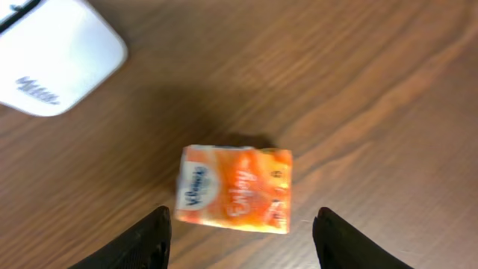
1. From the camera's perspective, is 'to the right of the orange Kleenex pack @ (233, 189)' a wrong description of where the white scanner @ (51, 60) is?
yes
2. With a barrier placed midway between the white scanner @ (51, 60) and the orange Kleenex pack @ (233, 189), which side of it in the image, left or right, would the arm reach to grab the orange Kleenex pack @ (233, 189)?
right
